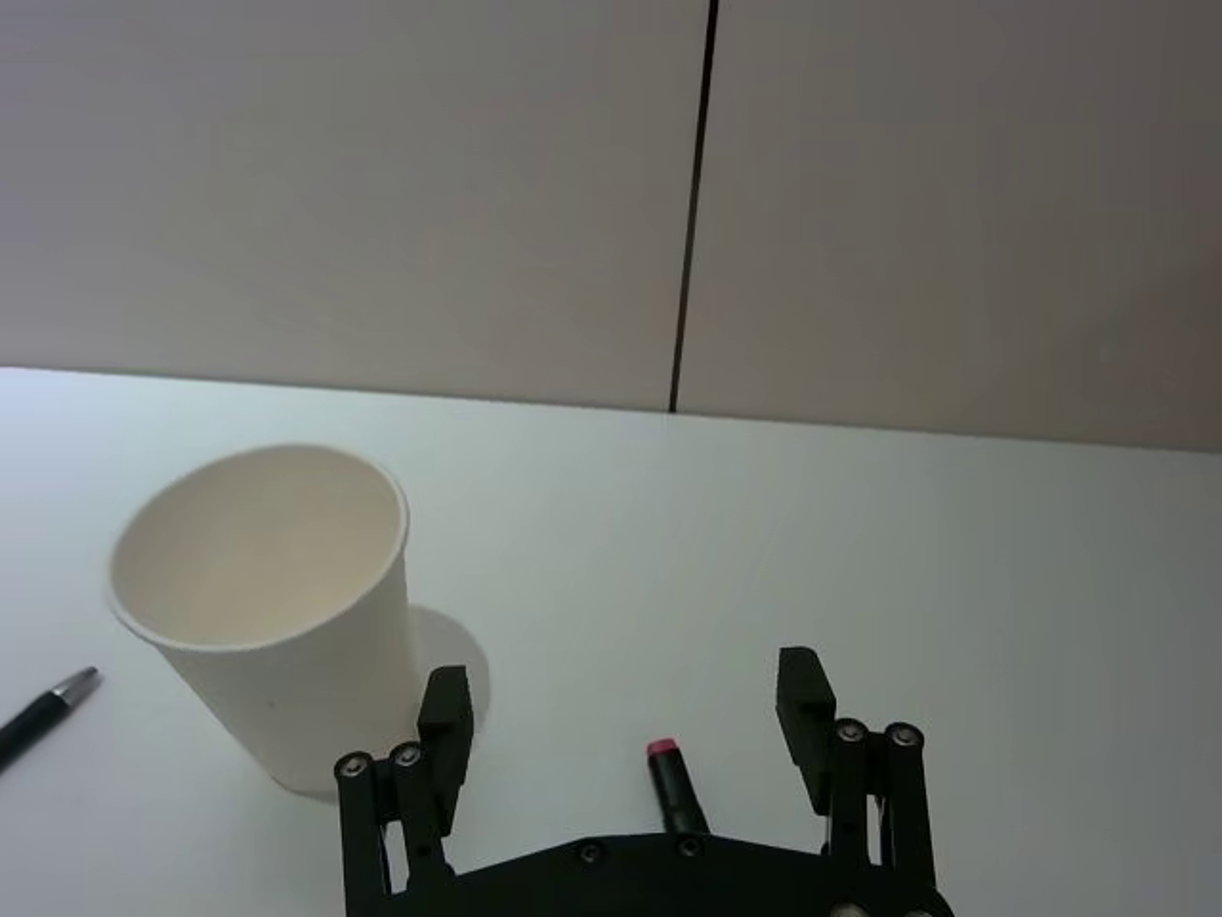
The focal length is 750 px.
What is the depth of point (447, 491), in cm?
41.9
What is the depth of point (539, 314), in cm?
43.5
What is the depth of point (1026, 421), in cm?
45.4
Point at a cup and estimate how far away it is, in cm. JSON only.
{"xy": [256, 572], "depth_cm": 27.8}
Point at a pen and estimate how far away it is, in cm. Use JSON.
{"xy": [31, 725], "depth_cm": 29.6}
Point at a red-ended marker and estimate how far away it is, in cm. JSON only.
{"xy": [673, 784], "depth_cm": 28.4}
